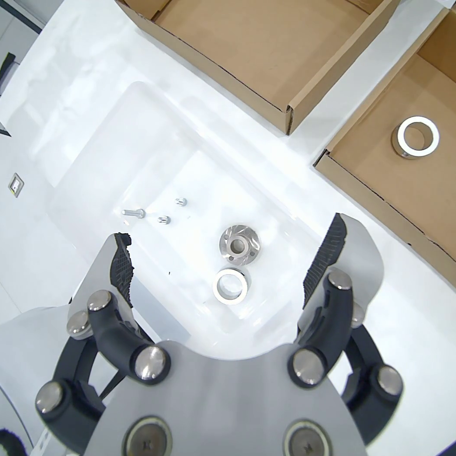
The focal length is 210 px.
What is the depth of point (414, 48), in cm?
19.1
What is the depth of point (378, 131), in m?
0.257
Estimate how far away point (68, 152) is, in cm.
36.0
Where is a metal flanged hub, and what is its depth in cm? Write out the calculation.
Location: (239, 241)
Edges: (225, 230), (254, 259)
Span in the image = √((254 - 225)² + (259 - 230)²) = 41 px
True span ≈ 5.7 cm
Distance = focal length × true span / span in the image = 210 × 5.7 / 41 = 29.2 cm
